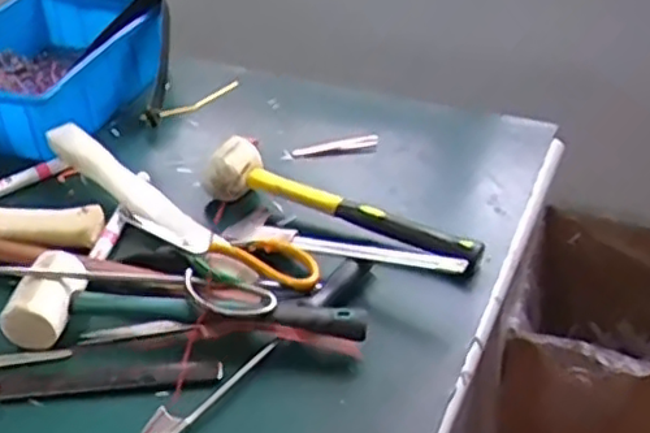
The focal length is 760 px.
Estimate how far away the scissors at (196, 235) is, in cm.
70.4
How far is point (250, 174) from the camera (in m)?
0.693
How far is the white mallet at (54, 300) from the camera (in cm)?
61.5
